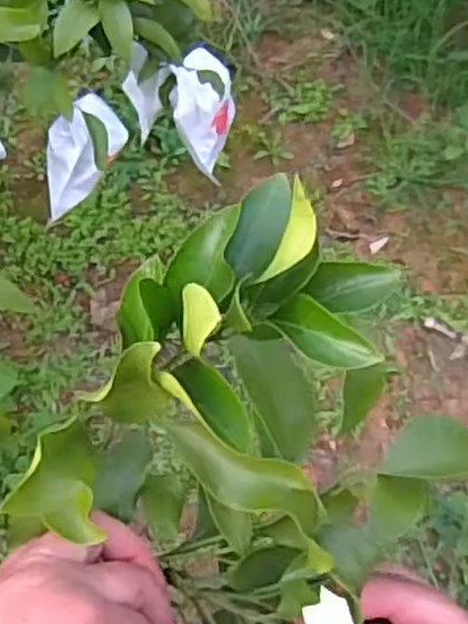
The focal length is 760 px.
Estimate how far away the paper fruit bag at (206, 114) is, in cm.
98.5
